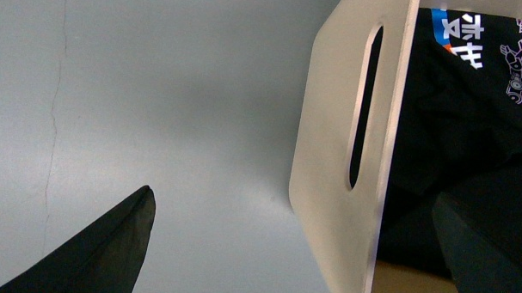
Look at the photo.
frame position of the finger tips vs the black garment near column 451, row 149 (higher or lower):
Lower
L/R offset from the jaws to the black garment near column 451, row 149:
Right 16 centimetres
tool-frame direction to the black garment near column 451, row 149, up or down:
Down
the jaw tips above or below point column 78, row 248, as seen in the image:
Above
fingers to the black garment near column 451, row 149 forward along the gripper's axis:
18 centimetres
